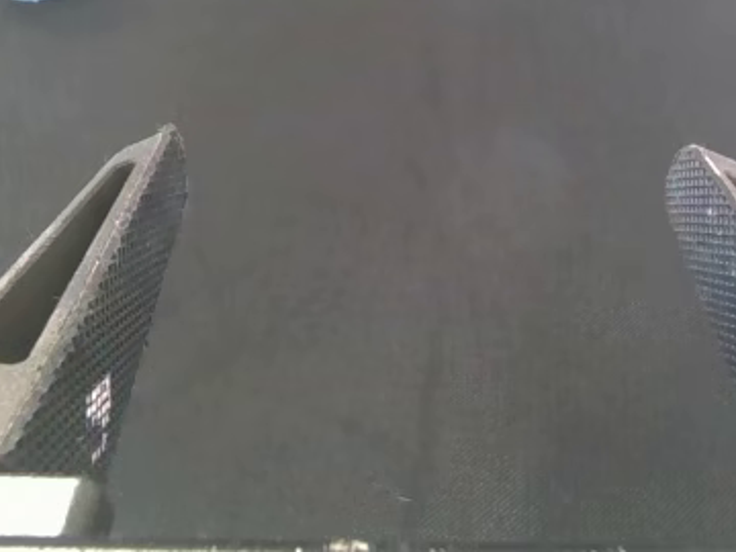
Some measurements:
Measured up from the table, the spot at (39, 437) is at 206 mm.
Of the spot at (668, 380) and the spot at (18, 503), the spot at (668, 380) is lower.
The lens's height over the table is 281 mm.
